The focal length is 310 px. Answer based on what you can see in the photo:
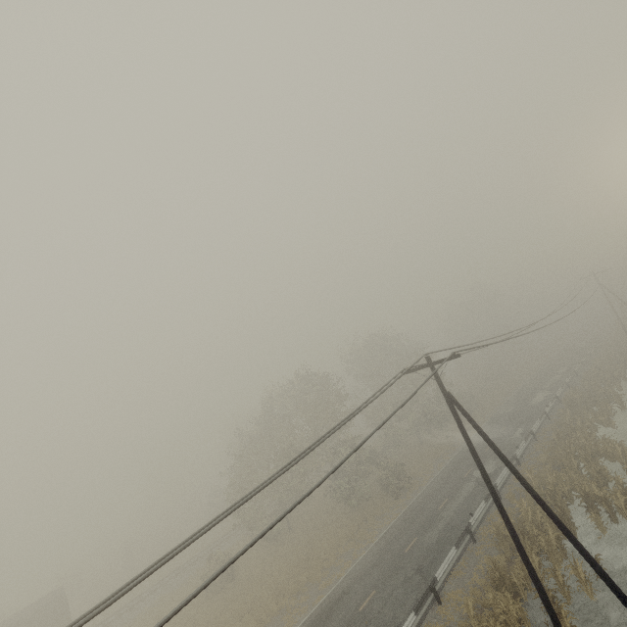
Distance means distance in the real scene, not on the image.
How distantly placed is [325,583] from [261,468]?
14.8m

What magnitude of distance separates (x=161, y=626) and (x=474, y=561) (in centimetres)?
2103

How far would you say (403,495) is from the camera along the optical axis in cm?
3073

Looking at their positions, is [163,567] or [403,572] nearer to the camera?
[403,572]

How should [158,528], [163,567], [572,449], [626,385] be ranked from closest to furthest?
1. [572,449]
2. [626,385]
3. [163,567]
4. [158,528]

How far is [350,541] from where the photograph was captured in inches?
1051

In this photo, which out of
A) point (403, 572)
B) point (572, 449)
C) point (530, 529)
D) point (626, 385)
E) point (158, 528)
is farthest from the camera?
point (158, 528)

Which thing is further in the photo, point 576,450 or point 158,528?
point 158,528

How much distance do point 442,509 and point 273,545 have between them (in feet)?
57.6

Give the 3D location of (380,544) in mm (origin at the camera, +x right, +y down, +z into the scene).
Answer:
(5124, 17617, 23938)

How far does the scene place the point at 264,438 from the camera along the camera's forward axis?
32.9 metres

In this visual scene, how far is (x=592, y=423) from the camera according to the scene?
27.4m

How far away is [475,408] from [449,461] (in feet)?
58.7

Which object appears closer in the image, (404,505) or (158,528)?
(404,505)

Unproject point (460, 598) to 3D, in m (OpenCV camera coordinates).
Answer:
(7.68, 14.82, 16.33)

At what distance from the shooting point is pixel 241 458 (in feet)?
106

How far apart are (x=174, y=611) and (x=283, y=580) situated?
2667 centimetres
